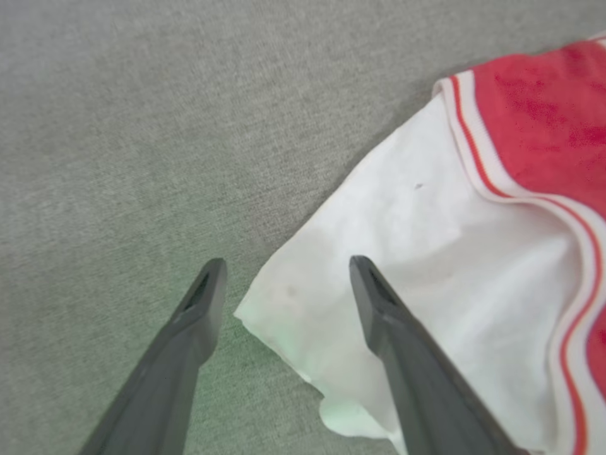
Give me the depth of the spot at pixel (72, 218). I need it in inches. 5.7
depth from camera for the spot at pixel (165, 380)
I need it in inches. 2.5
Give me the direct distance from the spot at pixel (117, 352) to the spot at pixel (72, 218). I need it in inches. 2.7
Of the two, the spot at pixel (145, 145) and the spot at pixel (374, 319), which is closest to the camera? spot at pixel (374, 319)
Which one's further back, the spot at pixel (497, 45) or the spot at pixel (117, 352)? spot at pixel (497, 45)
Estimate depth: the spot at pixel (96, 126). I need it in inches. 6.0
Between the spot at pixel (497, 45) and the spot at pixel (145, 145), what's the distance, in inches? 7.9
